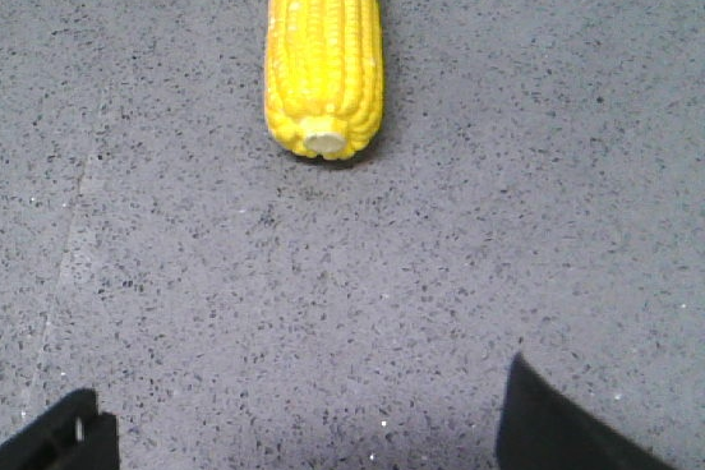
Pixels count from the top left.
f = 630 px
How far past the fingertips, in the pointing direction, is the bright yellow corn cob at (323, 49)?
6.9 in
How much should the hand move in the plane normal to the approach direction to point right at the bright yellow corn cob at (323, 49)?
right by 0.3 in, up by 2.4 in
